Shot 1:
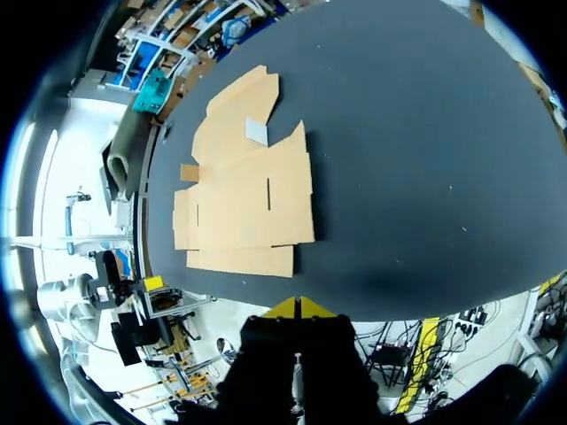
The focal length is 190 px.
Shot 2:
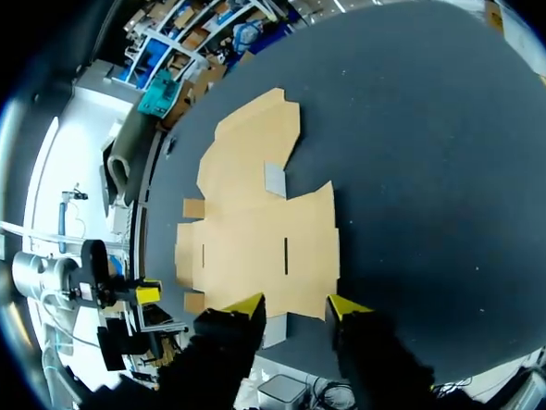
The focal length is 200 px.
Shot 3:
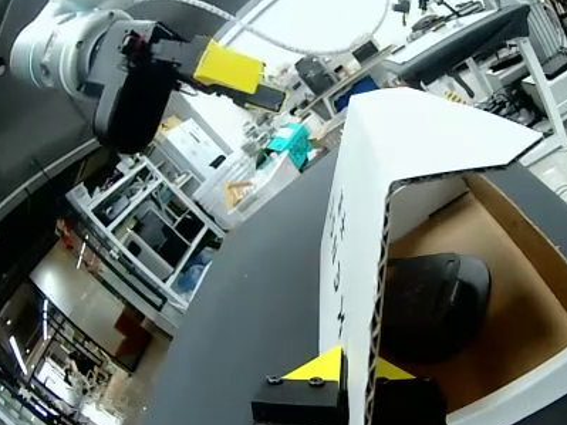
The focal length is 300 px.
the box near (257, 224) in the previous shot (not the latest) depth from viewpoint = 271mm.
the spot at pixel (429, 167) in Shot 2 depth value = 144mm.
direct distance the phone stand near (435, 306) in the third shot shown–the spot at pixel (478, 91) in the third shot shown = 2296mm.
